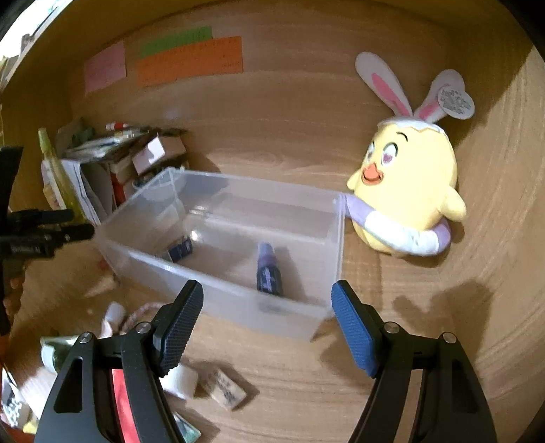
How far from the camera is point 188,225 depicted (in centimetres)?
31.6

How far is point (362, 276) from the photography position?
0.804 ft

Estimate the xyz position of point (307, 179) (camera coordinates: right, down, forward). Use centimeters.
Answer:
(6.2, -7.4, 37.2)

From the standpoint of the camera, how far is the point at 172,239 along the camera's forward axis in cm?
29.2

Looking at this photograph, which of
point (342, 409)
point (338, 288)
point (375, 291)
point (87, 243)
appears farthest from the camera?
point (87, 243)

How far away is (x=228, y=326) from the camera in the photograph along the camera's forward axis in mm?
195

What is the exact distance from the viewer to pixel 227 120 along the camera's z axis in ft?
1.086

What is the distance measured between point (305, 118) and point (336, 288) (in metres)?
0.284

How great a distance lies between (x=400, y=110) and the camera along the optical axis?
229 millimetres

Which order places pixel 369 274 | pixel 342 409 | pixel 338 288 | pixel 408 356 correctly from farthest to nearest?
pixel 369 274, pixel 342 409, pixel 338 288, pixel 408 356

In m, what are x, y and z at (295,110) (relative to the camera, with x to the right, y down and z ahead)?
(0.037, -0.171, 0.305)

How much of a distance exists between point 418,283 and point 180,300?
277mm

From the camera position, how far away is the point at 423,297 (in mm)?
213

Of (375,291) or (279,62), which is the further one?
(279,62)

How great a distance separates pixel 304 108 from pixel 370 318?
0.311 metres

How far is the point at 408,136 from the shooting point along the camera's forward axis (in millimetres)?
194

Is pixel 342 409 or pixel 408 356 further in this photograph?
pixel 342 409

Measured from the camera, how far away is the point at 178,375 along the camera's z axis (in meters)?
0.124

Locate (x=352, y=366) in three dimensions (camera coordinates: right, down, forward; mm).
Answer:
(76, 134, 160)

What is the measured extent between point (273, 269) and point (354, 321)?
0.484ft

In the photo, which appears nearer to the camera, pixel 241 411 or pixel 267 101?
pixel 241 411

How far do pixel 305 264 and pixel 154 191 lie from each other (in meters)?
0.231

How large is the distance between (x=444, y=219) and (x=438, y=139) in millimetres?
100
